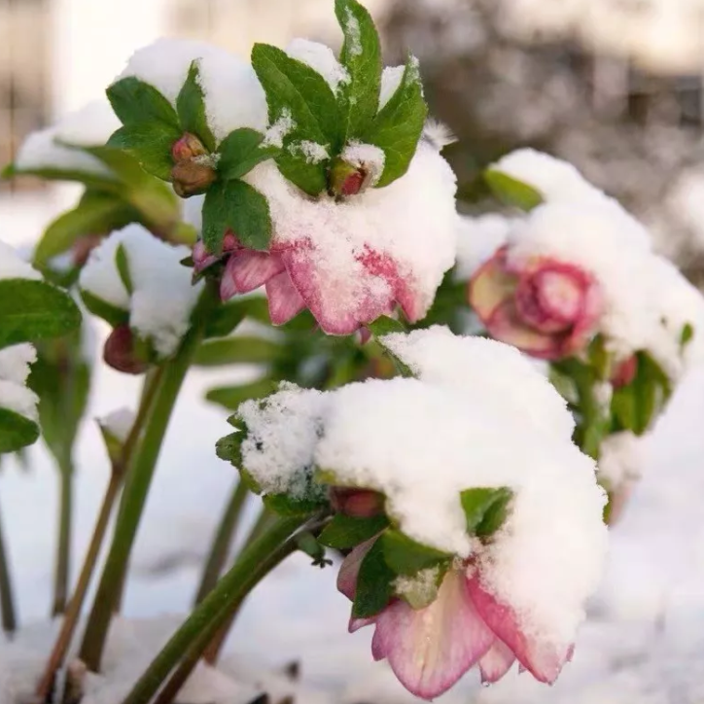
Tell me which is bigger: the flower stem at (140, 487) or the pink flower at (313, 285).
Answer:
the flower stem
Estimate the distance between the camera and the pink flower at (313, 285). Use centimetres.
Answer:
40 cm
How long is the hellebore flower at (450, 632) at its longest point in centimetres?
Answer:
6 cm
